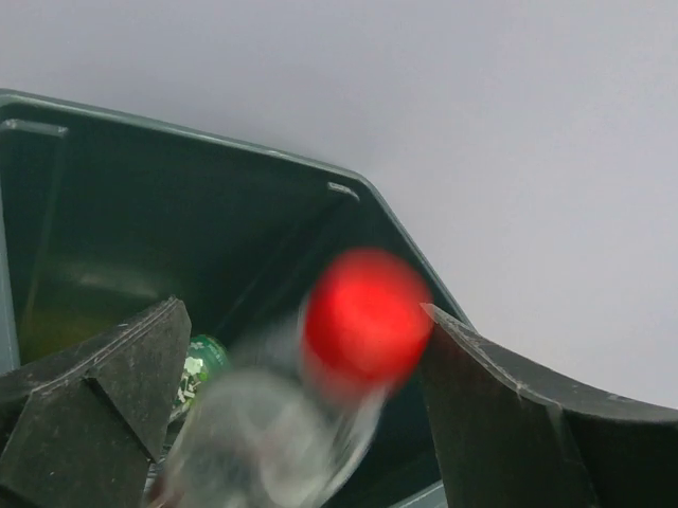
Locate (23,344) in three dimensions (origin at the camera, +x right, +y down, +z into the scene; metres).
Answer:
(-0.241, 0.069, 0.335)

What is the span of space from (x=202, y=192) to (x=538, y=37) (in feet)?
0.959

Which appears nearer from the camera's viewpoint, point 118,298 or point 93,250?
point 93,250

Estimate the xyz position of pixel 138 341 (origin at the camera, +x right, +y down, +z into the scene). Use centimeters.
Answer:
(-4.8, 2.1, 10.7)

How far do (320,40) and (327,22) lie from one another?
14mm

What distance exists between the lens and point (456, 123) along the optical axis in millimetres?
415

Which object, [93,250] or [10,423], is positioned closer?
[10,423]

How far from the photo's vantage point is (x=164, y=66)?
1.135ft

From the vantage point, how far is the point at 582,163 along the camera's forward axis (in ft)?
1.535

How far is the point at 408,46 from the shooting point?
364mm

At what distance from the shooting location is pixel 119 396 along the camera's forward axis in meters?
0.096

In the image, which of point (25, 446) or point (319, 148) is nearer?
point (25, 446)

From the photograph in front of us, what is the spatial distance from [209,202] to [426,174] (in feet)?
0.708

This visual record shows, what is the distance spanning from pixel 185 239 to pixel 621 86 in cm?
39.8

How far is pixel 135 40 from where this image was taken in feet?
1.091

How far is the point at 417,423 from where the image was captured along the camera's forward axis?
387 mm

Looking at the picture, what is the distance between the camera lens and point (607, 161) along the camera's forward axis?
47.0 centimetres
